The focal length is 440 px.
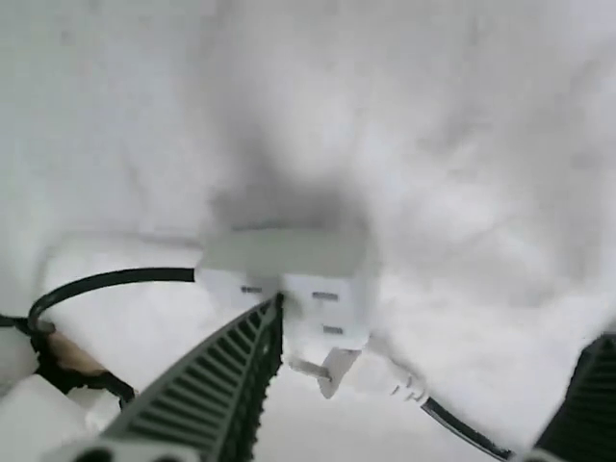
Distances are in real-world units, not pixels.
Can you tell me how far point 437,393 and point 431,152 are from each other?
9.8cm

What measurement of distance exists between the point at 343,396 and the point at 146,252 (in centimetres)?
9.8

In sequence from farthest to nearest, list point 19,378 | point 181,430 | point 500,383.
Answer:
point 19,378
point 500,383
point 181,430

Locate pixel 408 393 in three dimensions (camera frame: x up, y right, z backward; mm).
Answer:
(-63, 41, -165)

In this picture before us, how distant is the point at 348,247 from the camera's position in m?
0.126

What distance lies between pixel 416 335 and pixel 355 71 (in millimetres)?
88

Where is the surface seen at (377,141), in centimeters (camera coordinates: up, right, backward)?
(2.0, 1.9, -10.5)

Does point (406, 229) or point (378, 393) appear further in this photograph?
point (378, 393)

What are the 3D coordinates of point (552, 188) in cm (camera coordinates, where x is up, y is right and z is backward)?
(0.8, 5.7, -9.8)

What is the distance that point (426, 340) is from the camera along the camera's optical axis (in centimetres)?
14.3

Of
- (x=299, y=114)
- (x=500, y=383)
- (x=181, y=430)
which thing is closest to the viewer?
(x=181, y=430)

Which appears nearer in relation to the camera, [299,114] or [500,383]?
[299,114]

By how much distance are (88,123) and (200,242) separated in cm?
5.0

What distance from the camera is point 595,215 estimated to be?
0.325 feet

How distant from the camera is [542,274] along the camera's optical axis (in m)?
0.114

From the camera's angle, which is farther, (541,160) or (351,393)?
(351,393)

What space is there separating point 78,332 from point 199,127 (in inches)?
6.11

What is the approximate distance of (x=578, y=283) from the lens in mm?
112

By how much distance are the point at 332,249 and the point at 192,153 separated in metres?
0.049

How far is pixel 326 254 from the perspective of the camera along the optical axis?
127mm

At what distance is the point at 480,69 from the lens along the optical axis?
0.088 metres

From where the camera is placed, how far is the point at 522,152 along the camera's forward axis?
3.76 inches

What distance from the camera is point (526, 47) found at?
0.083 m
